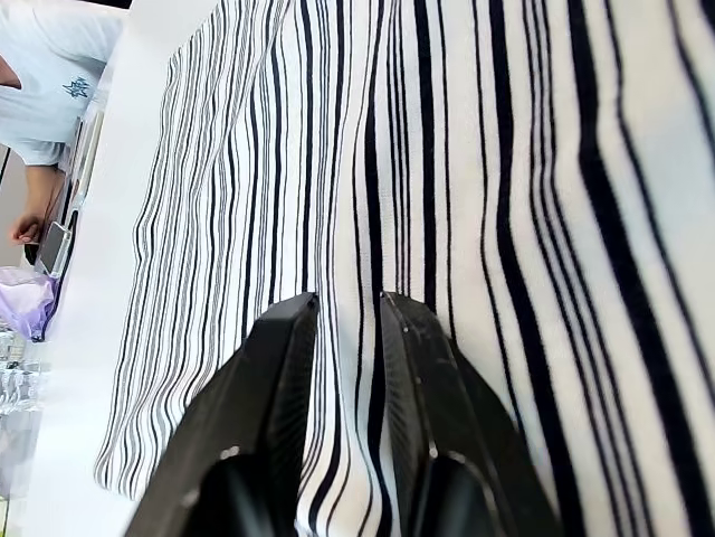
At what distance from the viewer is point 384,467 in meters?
0.096

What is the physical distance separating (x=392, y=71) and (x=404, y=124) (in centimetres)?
2.2

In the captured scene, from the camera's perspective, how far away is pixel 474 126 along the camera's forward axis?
0.091 metres

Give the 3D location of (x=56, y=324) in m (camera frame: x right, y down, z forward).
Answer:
(-0.471, 0.058, 0.522)

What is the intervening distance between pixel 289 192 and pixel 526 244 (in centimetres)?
11.0

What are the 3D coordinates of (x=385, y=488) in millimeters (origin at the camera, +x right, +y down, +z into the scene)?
(7, 55, 94)

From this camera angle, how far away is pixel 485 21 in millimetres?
92

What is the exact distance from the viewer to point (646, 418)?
59 mm

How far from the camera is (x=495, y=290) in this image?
0.263 ft

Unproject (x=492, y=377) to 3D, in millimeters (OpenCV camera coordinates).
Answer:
(31, 21, 79)

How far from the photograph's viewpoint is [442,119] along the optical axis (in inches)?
3.89

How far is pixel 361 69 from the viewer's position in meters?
0.127

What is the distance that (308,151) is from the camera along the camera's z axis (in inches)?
5.82

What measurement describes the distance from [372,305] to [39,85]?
1.130 m

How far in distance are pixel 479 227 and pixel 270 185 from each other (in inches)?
4.52

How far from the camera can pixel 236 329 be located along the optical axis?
0.533ft

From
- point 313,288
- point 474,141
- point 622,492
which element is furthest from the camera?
point 313,288

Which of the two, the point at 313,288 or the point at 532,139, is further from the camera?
the point at 313,288

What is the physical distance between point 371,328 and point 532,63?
0.081 metres

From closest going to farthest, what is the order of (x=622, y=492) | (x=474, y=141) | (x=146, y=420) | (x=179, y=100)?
(x=622, y=492) < (x=474, y=141) < (x=146, y=420) < (x=179, y=100)

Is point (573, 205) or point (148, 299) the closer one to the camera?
point (573, 205)

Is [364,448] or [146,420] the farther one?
[146,420]

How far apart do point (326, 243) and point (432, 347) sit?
70 mm
